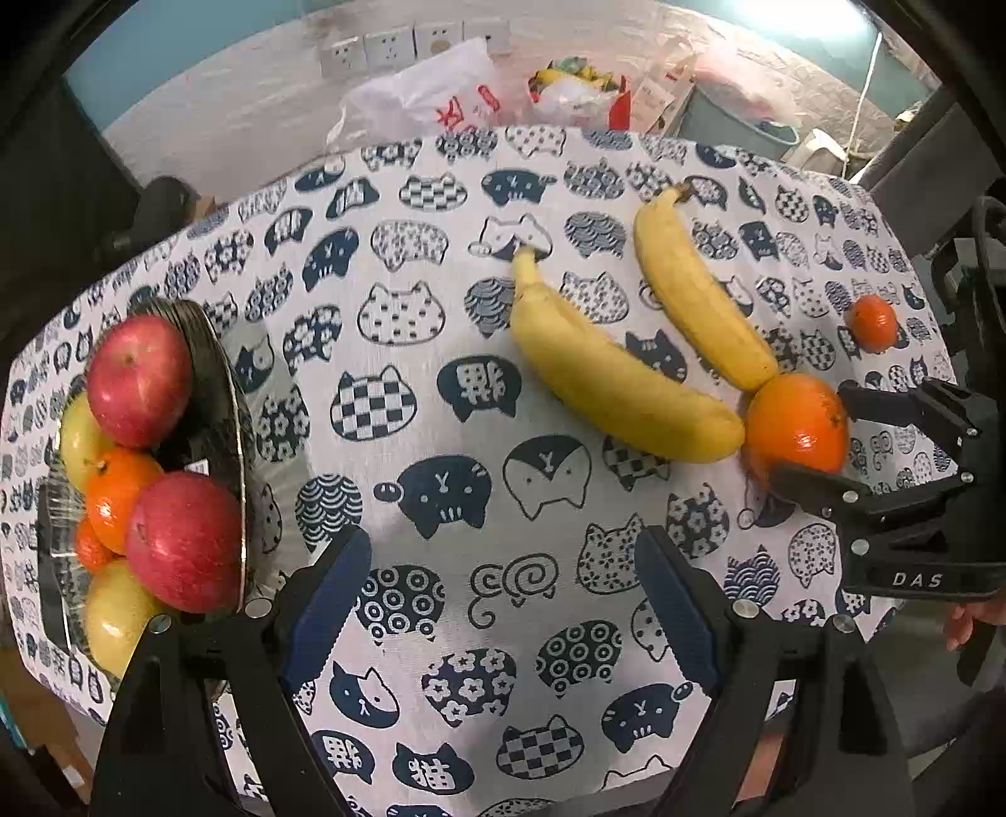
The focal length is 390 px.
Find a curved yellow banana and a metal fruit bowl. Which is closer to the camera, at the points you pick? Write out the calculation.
Curved yellow banana: pixel (627, 398), depth ≈ 16.1 cm
Metal fruit bowl: pixel (214, 427), depth ≈ 18.4 cm
Depths: 16.1 < 18.4
Closer to the camera: curved yellow banana
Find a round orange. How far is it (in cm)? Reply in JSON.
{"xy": [794, 421], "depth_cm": 14.8}
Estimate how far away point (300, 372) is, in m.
0.174
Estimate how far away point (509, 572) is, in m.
0.158
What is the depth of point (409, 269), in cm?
18.6
